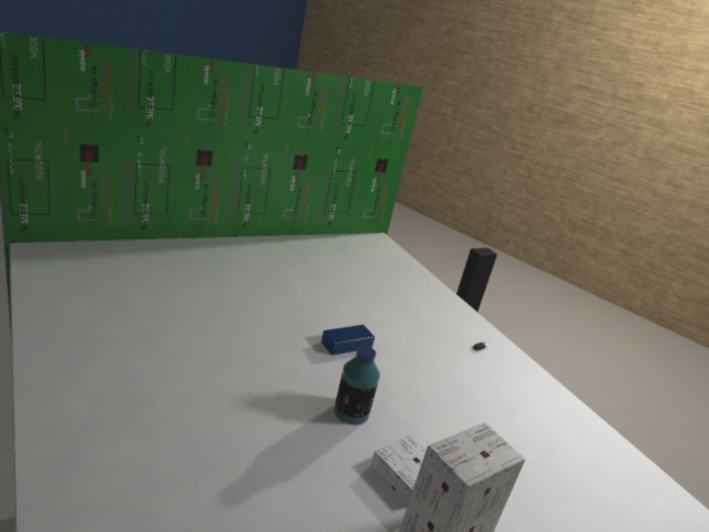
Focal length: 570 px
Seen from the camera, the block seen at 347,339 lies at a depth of 108.6 centimetres.
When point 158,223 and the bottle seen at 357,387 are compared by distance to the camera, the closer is the bottle seen at 357,387.
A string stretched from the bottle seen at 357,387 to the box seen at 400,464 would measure 13.3 centimetres.
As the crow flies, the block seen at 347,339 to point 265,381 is 18.8 centimetres.
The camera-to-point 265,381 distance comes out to 97.2 centimetres.
